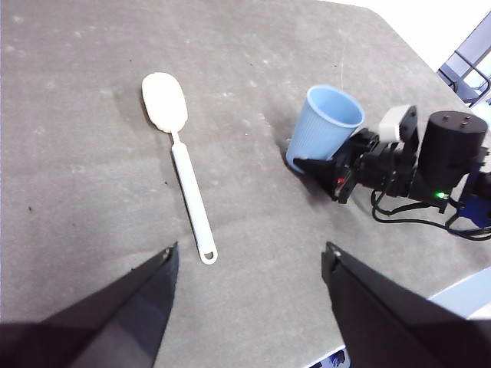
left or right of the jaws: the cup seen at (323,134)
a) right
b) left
a
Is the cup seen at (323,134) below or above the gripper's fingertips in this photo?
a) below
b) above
b
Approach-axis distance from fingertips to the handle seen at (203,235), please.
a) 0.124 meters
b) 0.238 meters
b
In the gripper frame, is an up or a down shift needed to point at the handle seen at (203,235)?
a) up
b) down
b
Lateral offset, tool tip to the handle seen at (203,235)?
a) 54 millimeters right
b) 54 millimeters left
b
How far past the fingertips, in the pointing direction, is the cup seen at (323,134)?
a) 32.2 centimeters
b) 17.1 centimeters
a
